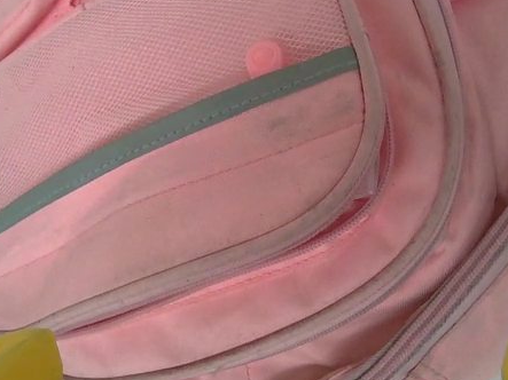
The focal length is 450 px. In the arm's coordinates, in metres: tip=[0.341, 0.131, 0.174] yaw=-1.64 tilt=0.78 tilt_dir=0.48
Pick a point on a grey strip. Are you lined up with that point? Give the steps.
Grey strip: pixel (297, 78)
Where the gripper would land if it went straight down: (395, 310)
Offset right in the image ≈ -0.018 m
Offset up in the image ≈ 0.082 m
Image right, in the arm's axes = (cos(yaw), sin(yaw)) = (cos(-1.64), sin(-1.64)) = (-0.069, -0.998)
Image up, in the arm's axes = (-sin(yaw), cos(yaw)) = (0.998, -0.069)
Move = offset right × image right + offset up × image up = -0.018 × (-0.069, -0.998) + 0.082 × (0.998, -0.069) = (0.083, 0.012) m
New position = tip + move = (0.341, 0.131) + (0.083, 0.012) = (0.424, 0.143) m
Distance to move = √(0.083² + 0.012²) = 0.084 m
Lined up (within 0.02 m)? 0.084 ≥ 0.02, so no
